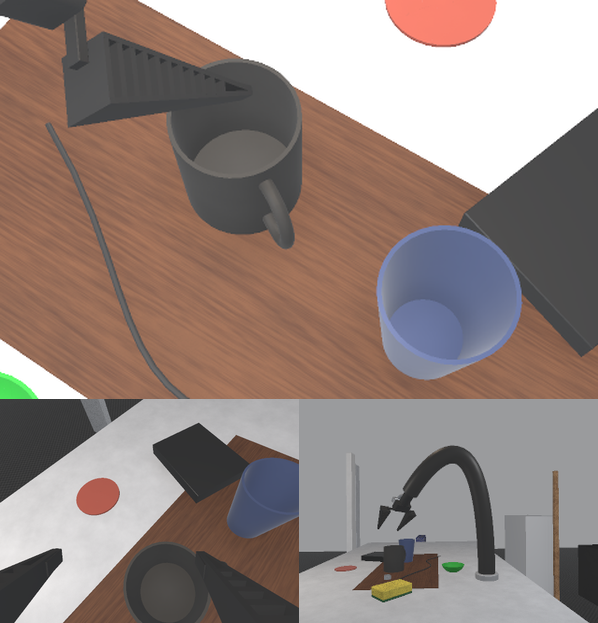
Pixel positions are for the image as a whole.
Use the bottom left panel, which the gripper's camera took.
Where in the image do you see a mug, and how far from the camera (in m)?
[165,586], 0.269 m

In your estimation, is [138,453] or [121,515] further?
[138,453]

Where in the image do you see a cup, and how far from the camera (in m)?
(269, 491), 0.268 m

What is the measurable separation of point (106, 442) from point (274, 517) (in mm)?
410

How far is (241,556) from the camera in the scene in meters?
0.28

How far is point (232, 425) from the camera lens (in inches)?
17.17

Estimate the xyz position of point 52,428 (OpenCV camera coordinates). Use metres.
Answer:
(-0.939, -0.798, 1.656)

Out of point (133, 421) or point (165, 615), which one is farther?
point (133, 421)

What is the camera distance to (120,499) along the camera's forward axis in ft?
1.19

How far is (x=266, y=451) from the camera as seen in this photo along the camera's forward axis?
38.3 centimetres

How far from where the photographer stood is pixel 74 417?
67.24 inches

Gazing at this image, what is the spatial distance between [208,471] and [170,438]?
0.415ft

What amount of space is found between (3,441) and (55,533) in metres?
1.91

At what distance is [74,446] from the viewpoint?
148.8 cm

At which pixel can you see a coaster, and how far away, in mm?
(97,496), 368 mm

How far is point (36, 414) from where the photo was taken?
1.80m

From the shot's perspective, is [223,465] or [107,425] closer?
[223,465]

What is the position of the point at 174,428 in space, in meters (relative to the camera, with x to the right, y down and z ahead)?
(0.066, -0.217, 0.454)

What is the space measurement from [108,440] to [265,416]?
0.41m

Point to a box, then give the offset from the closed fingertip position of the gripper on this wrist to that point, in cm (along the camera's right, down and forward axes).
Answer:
(199,461), offset (11.8, -13.2, 23.6)

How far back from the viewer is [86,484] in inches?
15.28
